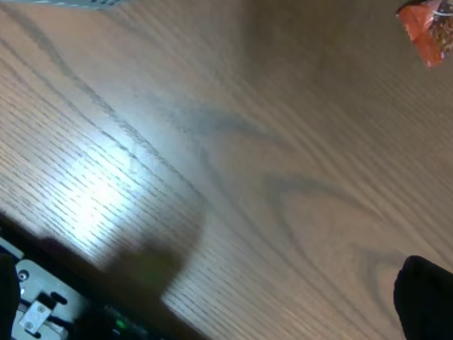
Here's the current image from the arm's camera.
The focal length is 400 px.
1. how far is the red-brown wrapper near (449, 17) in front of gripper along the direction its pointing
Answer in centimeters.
24.5 cm
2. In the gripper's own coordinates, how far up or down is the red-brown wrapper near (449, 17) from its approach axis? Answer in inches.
up by 0.9 in
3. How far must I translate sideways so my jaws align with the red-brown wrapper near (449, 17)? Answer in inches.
right by 7.5 in
